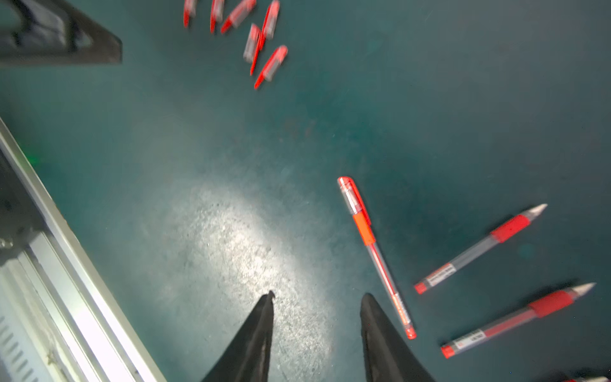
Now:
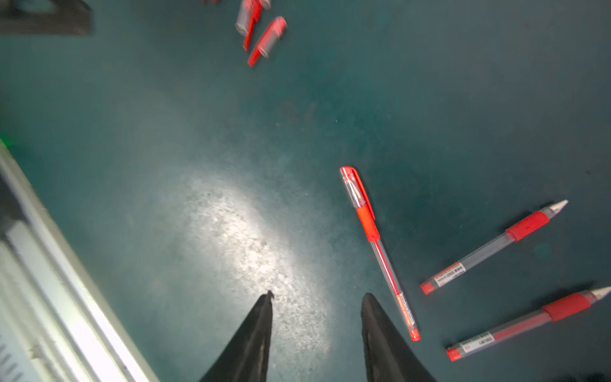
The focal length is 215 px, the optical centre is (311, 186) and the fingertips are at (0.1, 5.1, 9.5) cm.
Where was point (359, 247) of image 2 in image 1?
[356, 251]
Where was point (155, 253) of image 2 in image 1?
[166, 260]
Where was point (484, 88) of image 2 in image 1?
[468, 104]
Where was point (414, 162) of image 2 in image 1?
[406, 171]
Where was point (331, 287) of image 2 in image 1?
[331, 289]
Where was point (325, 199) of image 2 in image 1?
[324, 207]
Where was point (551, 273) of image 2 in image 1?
[535, 271]
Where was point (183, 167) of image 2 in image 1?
[193, 180]
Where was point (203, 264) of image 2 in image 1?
[212, 270]
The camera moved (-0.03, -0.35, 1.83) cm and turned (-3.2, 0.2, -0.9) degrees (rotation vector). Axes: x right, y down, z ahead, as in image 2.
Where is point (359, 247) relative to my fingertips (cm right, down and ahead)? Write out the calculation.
Same point in image 1: (356, 251)
Lens distortion: small
Without the rotation = (356, 251) rotated by (3.2, -0.2, 0.9) degrees = (354, 239)
Disparity in y = 239 - 247 = -8 px, too small to triangulate
Estimated depth ≈ 19.3 cm
Right of the camera ≈ 4.3 cm
Down from the camera ≈ 5.1 cm
From the fingertips = (right, down, depth) - fingertips = (4.3, 5.1, 19.3) - (0.1, 5.1, 9.5) = (4.2, 0.0, 9.8) cm
If I closed now, would that point be between the fingertips? no
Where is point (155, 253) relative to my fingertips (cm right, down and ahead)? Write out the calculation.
Same point in image 1: (166, 260)
Lens distortion: small, but non-square pixels can throw off triangulation
Estimated depth ≈ 21.3 cm
Right of the camera ≈ -15.6 cm
Down from the camera ≈ 6.2 cm
From the fingertips = (right, down, depth) - fingertips = (-15.6, 6.2, 21.3) - (0.1, 5.1, 9.5) = (-15.7, 1.1, 11.8) cm
If I closed now, would that point be between the fingertips? no
